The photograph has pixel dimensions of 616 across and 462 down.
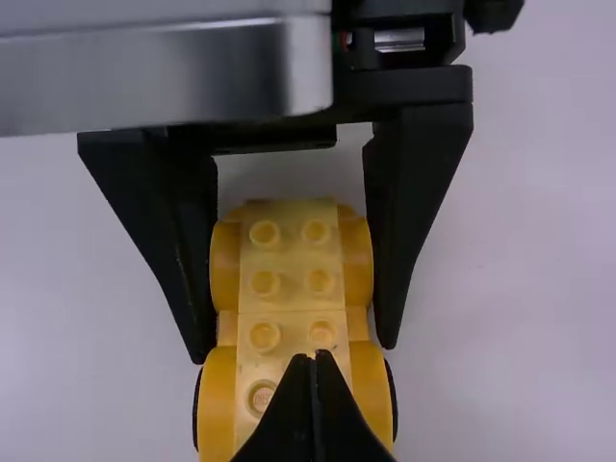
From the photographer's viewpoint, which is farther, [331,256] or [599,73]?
[599,73]

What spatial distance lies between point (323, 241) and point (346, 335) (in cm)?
2.8

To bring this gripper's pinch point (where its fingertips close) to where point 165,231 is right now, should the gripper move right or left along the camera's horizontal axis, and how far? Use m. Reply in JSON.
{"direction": "left", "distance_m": 0.039}

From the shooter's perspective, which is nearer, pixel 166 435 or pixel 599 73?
pixel 166 435

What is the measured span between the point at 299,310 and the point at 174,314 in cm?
3.8

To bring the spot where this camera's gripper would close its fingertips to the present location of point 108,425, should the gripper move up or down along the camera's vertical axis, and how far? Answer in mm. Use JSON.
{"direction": "down", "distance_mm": 30}

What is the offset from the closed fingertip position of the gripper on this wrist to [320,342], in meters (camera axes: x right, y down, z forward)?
(0.003, -0.006, 0.008)

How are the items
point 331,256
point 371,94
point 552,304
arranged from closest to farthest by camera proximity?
point 371,94 < point 331,256 < point 552,304

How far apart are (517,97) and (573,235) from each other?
0.258ft

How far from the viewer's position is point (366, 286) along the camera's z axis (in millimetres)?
115

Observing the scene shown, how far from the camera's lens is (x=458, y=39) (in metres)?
0.089

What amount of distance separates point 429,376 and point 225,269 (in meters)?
0.082

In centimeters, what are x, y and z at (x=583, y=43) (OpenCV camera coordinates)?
(15.4, -10.8, 21.0)

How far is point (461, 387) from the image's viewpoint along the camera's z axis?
0.435ft

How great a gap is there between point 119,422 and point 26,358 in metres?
0.044

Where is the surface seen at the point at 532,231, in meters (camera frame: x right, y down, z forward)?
(0.095, -0.002, 0.159)

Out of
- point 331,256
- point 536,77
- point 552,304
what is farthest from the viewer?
point 536,77

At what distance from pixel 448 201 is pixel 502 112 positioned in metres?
0.064

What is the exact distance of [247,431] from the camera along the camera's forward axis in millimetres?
96

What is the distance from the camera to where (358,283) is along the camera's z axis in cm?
11.4

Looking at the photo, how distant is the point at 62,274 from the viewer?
0.497ft

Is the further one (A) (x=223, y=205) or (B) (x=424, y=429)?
(A) (x=223, y=205)

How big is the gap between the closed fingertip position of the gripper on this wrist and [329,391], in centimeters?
2.5

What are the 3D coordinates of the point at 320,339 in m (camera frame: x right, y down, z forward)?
(0.003, 0.028, 0.103)

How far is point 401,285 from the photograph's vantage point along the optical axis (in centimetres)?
11.1

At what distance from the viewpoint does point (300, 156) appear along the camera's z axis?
0.176 metres

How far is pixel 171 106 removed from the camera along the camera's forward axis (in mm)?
54
